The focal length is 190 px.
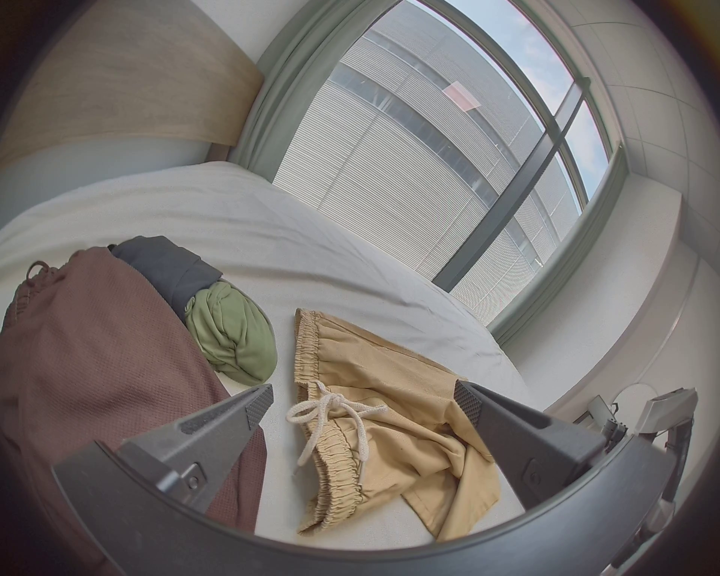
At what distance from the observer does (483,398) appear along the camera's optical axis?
0.07 meters

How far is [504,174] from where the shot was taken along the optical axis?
3.513ft

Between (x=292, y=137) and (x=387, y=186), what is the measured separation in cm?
59.6

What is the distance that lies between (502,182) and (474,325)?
1052 millimetres

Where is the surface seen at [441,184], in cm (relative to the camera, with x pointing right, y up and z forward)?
(52.7, 66.0, 109.2)

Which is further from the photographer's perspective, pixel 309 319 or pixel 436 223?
pixel 436 223

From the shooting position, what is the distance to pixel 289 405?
19.7 cm

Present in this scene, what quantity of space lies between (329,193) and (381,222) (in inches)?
14.37

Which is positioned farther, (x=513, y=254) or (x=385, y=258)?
(x=513, y=254)

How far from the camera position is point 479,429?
64 mm

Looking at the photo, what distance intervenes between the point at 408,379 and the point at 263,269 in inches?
12.95

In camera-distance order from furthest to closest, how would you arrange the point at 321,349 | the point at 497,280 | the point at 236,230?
the point at 497,280, the point at 236,230, the point at 321,349

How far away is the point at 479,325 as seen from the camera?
1.18 m

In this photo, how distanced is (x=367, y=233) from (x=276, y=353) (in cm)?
109.1

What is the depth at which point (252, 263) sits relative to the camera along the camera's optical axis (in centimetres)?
33.5

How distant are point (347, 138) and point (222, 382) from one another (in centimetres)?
119.3

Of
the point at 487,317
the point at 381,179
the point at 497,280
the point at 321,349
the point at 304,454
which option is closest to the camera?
the point at 304,454

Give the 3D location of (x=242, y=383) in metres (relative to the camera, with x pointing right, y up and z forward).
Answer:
(-0.132, -0.107, 0.185)

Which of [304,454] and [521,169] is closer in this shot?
[304,454]

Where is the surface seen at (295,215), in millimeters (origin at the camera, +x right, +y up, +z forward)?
(-245, 281, 704)

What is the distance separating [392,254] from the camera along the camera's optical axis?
131.2cm

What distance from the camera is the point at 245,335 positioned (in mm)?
194

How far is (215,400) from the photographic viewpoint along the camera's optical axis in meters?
0.14
